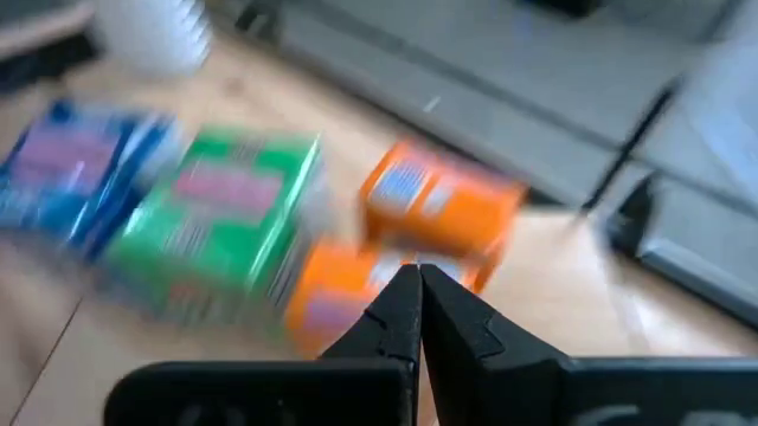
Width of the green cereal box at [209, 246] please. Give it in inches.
3.2 inches.
